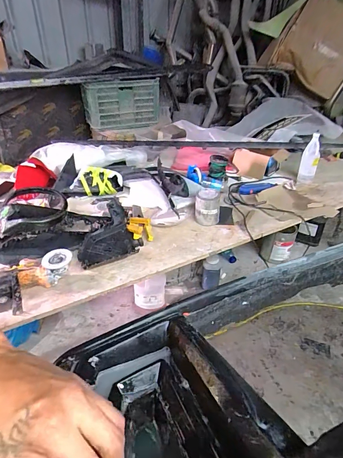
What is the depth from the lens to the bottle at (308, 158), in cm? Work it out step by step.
Edge pixels: (317, 133), (303, 183)
Actual size parallel to the image plane ≈ 26.9 cm
Size in pixels = √((317 - 303)² + (183 - 133)²) = 52 px
Focal length ≈ 310 px
Depth = focal length · actual size / size in pixels = 310 · 26.9 / 52 = 160.4 cm
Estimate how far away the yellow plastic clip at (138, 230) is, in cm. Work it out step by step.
Edge pixels: (126, 228), (151, 228)
Actual size parallel to the image plane ≈ 10.2 cm
Size in pixels = 151 - 126 = 25 px
Depth = focal length · actual size / size in pixels = 310 · 10.2 / 25 = 126.5 cm
